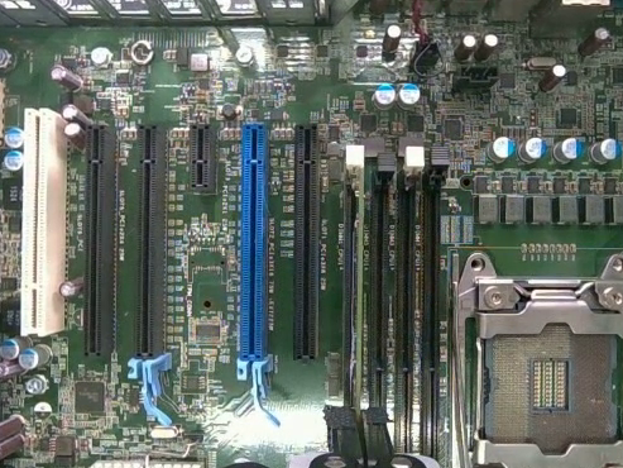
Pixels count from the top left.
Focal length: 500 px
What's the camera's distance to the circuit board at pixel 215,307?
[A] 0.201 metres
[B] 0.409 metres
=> A
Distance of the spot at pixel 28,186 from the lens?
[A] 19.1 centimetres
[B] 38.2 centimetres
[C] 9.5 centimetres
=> A
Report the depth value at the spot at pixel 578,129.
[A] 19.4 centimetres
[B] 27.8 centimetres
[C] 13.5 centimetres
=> A
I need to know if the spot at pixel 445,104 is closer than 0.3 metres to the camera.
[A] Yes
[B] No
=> A
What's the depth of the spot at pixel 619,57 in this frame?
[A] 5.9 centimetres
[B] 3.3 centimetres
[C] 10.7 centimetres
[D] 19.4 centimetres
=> D
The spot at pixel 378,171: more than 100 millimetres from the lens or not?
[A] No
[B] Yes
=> B
